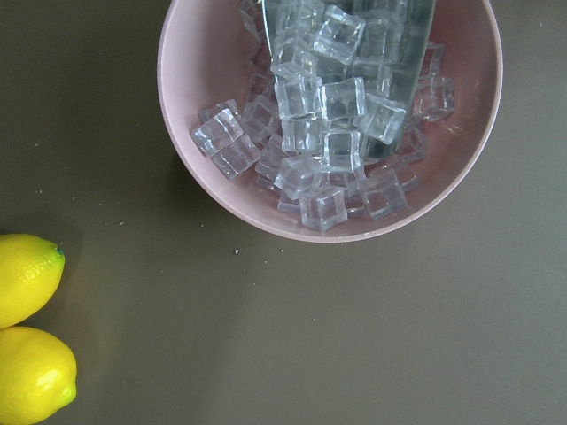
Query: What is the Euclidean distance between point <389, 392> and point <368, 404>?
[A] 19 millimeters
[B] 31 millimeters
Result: [A] 19 millimeters
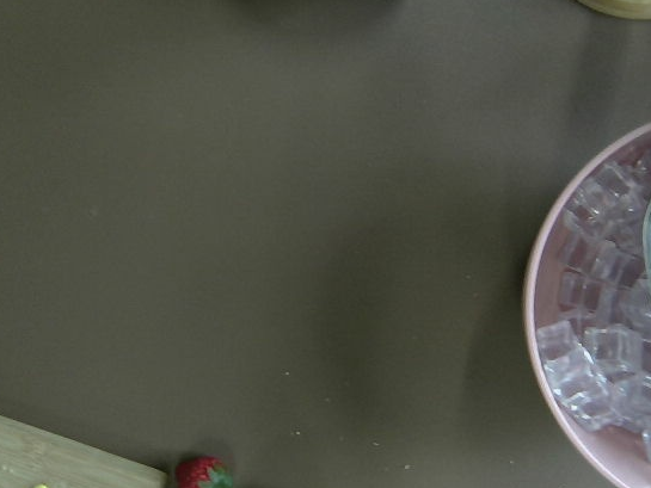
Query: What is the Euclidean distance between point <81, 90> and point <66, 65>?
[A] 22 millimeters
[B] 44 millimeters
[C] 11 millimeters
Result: [A] 22 millimeters
